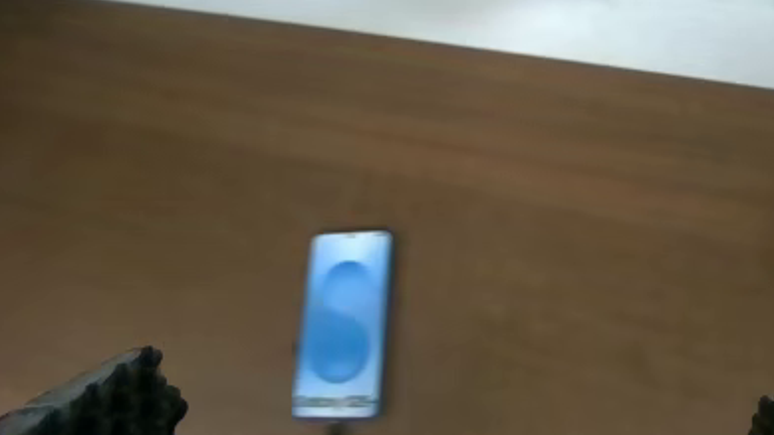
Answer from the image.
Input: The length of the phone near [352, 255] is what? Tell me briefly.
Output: About 15.5 centimetres, I think.
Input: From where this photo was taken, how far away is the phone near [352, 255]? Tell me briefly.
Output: The camera is 57.0 centimetres from the phone near [352, 255].
